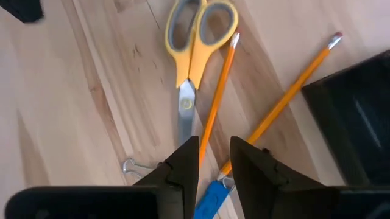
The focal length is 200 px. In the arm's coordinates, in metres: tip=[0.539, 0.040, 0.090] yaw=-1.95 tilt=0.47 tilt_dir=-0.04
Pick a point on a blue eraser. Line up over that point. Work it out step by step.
Blue eraser: pixel (212, 197)
Going straight down, the gripper lands at: (224, 136)
Error right in the image ~ -0.011 m
Error up in the image ~ -0.058 m
Image right, in the arm's axes = (cos(yaw), sin(yaw)) = (cos(-1.95), sin(-1.95)) = (-0.370, -0.929)
Image up, in the arm's axes = (-sin(yaw), cos(yaw)) = (0.929, -0.370)
Move = error right * image right + error up * image up = -0.011 * (-0.370, -0.929) + (-0.058) * (0.929, -0.370) = (-0.050, 0.032) m
Goal = tip + move = (0.539, 0.040) + (-0.050, 0.032) = (0.489, 0.072) m
Length of the move = sqrt((-0.050)**2 + 0.032**2) = 0.059 m
Lined up already (within 0.02 m)? 0.059 >= 0.02, so no
